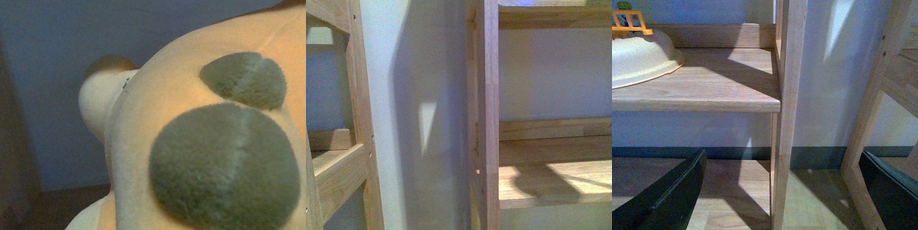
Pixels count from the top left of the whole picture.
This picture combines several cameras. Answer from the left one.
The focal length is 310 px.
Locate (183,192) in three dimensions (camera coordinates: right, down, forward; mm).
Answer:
(5, 12, 47)

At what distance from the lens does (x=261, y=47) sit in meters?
0.10

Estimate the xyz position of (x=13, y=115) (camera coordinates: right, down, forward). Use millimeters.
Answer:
(-148, 1, 339)

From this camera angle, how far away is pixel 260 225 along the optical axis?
0.05 meters

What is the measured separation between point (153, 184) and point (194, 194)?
0.46 inches

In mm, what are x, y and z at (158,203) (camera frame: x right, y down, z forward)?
(1, 16, 57)

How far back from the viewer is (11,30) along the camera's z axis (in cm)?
33.4

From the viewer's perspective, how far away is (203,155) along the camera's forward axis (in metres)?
0.05

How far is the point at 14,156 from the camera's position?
1.095 feet

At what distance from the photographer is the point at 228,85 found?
0.06 metres

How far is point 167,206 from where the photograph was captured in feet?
0.18

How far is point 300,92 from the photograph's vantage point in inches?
4.06

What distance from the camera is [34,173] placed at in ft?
1.21
